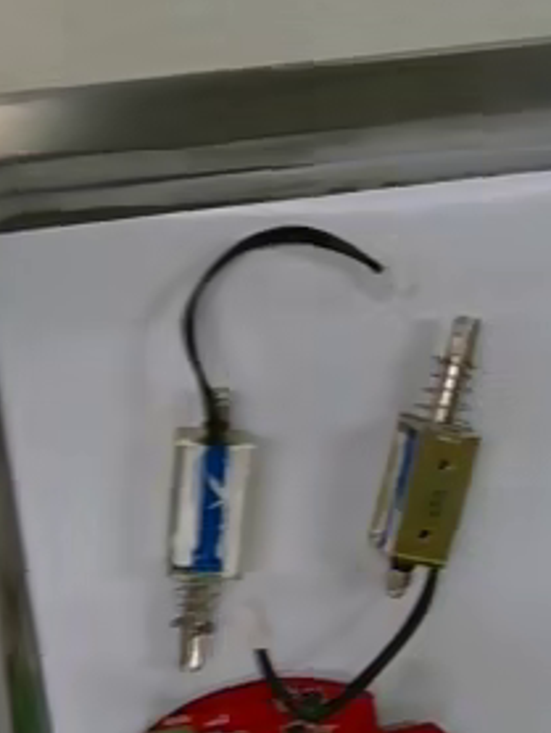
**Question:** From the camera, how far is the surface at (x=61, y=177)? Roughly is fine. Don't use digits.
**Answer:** one hundred ninety-four millimetres

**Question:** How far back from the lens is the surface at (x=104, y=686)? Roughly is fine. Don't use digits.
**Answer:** two hundred twenty-five millimetres

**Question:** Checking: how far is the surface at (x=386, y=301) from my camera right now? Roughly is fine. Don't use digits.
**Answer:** two hundred twenty-eight millimetres

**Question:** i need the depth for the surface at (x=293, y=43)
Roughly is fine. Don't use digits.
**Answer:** two hundred nineteen millimetres

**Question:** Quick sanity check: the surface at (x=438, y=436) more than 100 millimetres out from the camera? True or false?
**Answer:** true

